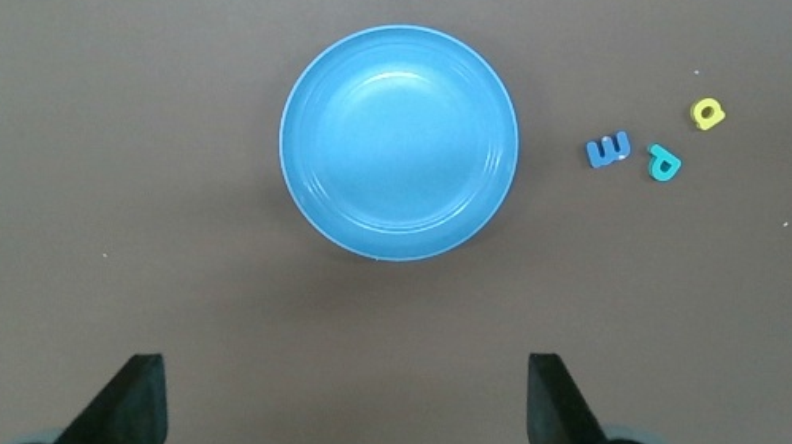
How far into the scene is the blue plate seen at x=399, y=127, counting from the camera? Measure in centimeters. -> 52.5 centimeters
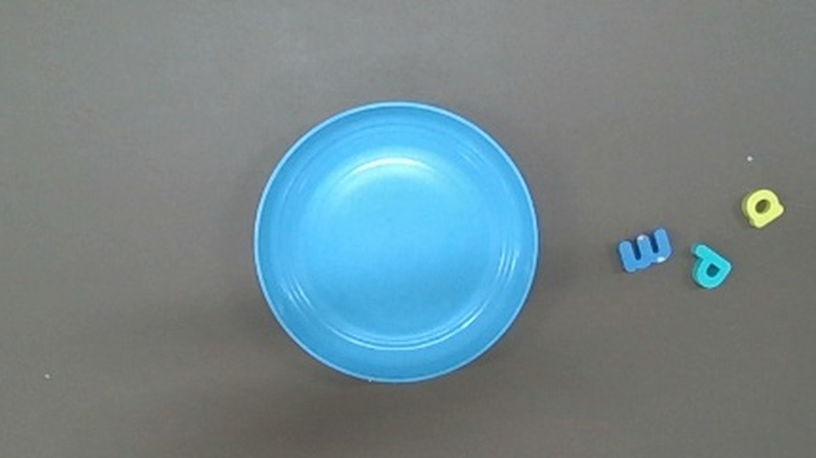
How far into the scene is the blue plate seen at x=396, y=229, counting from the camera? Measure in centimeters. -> 53.1 centimeters
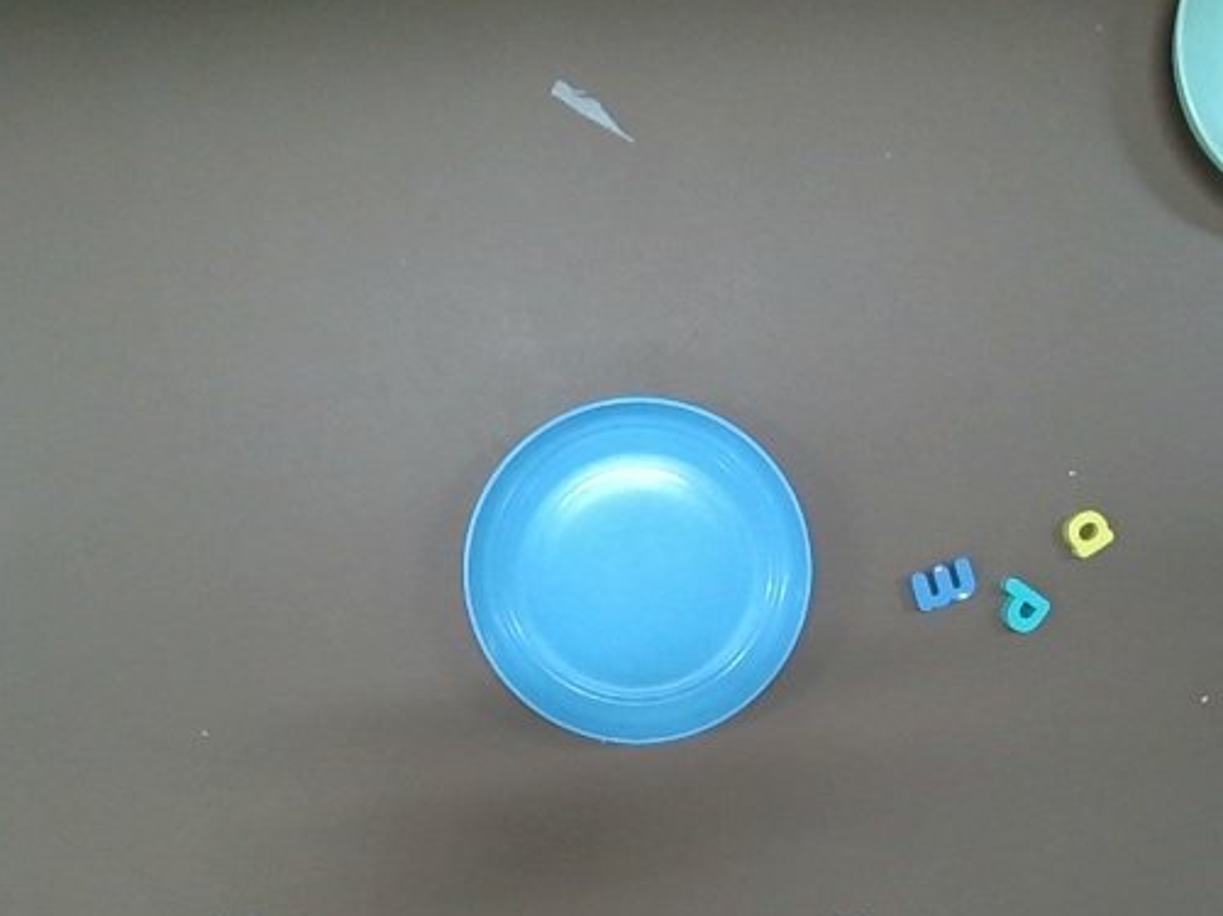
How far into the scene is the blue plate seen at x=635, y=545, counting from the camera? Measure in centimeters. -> 55.4 centimeters
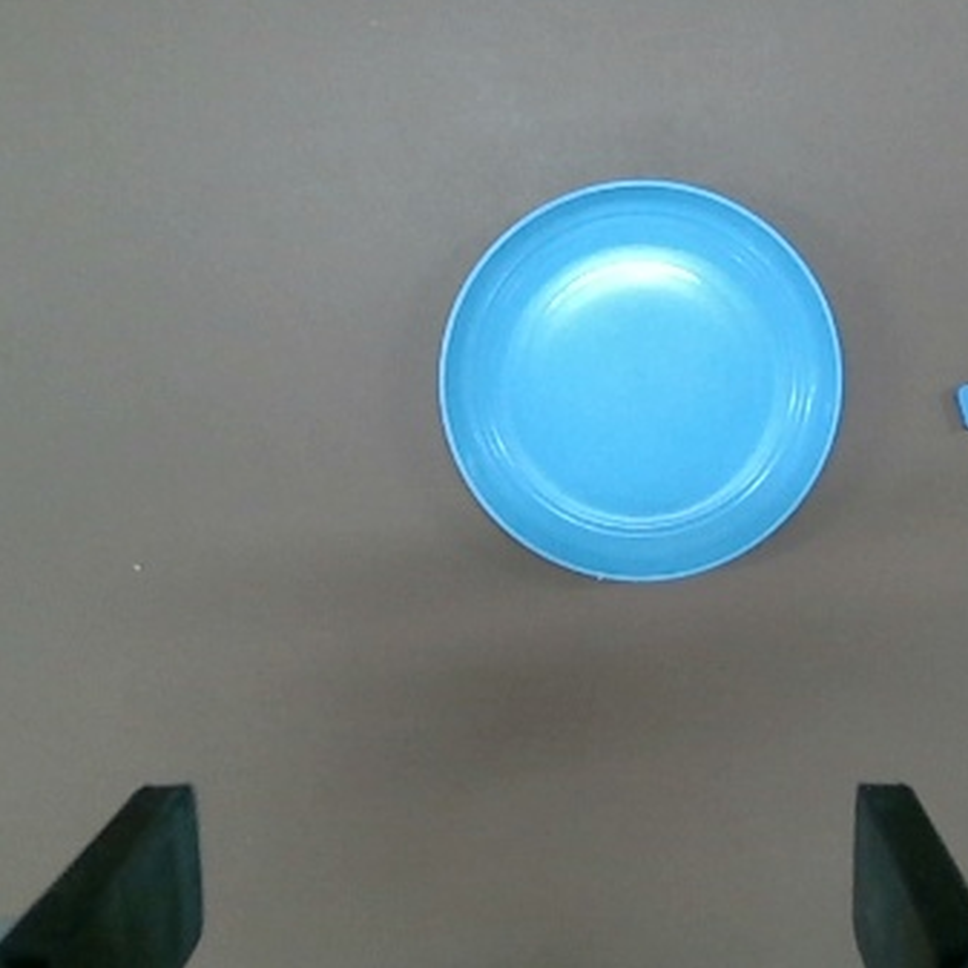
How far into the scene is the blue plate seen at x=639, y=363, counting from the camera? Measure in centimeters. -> 56.4 centimeters
